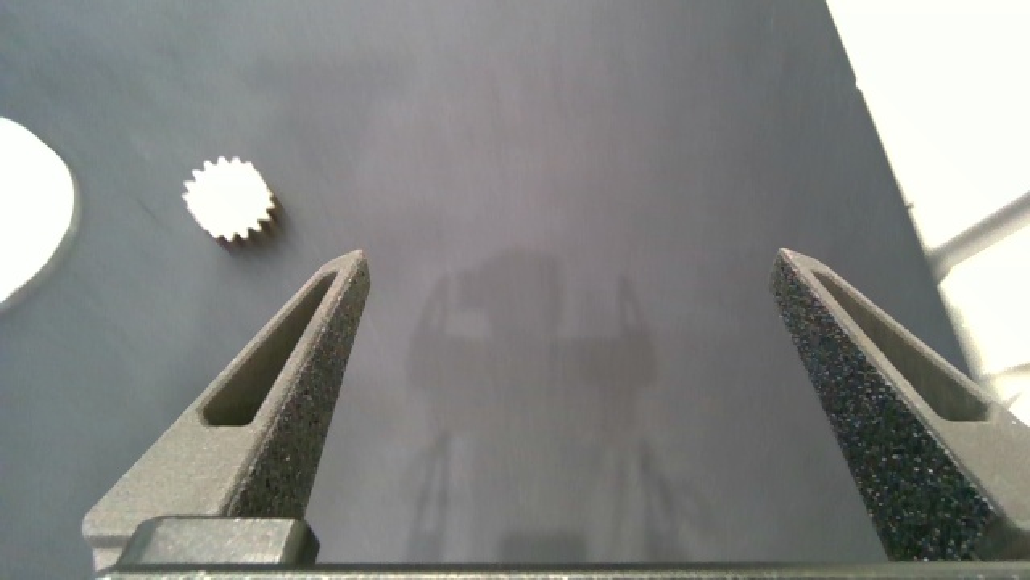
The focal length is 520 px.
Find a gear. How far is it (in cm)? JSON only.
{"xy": [230, 203], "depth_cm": 29.2}
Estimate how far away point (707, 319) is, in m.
0.30
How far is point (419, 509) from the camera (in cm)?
25.7
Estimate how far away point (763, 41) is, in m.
0.39
